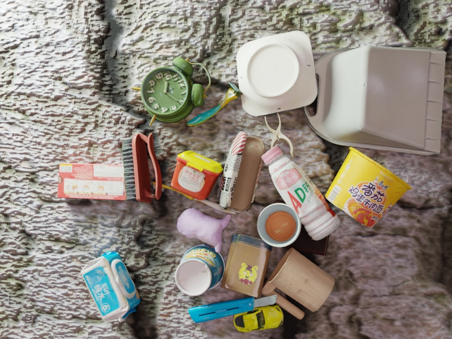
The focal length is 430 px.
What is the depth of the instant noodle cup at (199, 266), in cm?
85.8
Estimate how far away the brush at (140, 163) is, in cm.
89.8
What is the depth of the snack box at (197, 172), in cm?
88.4
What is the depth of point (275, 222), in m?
0.788
